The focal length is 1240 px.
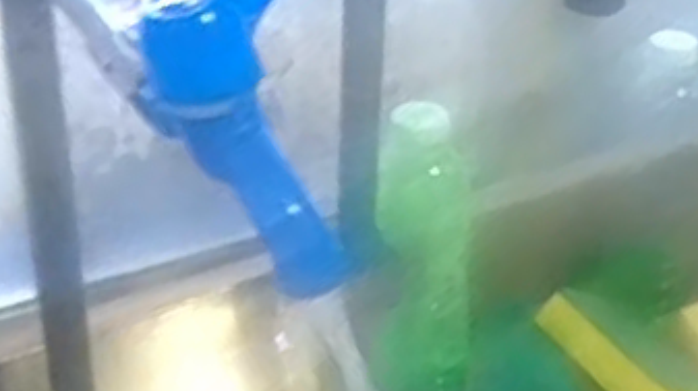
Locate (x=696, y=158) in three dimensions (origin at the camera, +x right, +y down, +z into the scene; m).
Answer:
(0.227, -0.024, 0.793)

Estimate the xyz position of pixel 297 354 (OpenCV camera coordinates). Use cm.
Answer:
(-3.0, 9.3, 74.0)

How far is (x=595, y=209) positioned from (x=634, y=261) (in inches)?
1.81

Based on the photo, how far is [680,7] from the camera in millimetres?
914

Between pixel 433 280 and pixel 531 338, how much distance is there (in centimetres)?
8.1

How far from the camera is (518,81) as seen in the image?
2.961ft

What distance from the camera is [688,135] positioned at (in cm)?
78.5

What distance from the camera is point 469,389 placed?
73.2 centimetres

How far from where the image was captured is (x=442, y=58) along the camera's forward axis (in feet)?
2.911

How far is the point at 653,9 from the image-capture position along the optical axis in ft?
2.987

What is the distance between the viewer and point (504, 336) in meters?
0.727

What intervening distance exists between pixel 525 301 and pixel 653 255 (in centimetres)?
9.3

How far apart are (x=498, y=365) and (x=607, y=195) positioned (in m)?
0.160

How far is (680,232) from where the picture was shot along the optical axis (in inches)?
32.47

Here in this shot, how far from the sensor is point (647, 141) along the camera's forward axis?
2.626 ft

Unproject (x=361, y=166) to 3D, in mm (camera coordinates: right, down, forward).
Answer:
(7, -15, 630)
